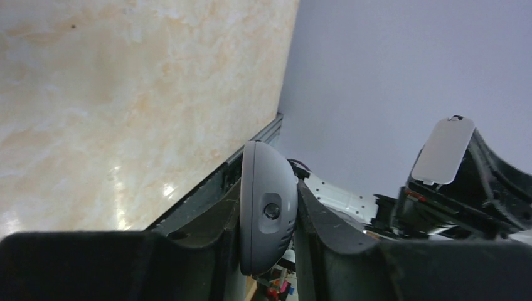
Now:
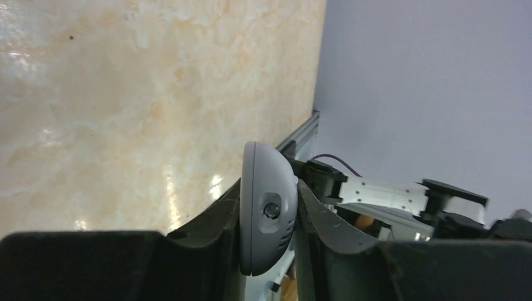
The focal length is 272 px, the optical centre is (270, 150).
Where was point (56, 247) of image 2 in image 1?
on the gripper
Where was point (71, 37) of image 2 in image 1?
[73, 26]
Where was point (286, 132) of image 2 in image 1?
[253, 132]
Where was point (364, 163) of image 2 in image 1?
[321, 165]
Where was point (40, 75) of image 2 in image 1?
[41, 60]
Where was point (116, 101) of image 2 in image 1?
[107, 91]
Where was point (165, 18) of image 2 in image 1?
[158, 15]
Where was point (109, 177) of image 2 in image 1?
[93, 166]
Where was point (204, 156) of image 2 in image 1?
[180, 150]
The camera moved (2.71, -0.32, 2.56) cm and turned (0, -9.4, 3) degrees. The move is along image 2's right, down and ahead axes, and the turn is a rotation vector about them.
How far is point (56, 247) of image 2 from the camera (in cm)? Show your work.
In image 1: it moves with the camera, so can't triangulate
Depth ≈ 3.3 cm
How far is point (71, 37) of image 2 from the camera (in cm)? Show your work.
In image 1: (73, 26)
Lens distortion: small
Without the rotation = (73, 26) rotated by (0, 9.4, -3) degrees = (129, 46)
Parallax in x = 129 - 71 = 58 px
Pixels from centre = 129 - 270 = -141 px
Depth = (focal length · move right - pixels from centre · move ahead) / parallax = (272 · 2.71 - (-141) · 2.56) / 58 = (737.12 - (-360.96)) / 58 = 1098.08 / 58 = 18.9 cm
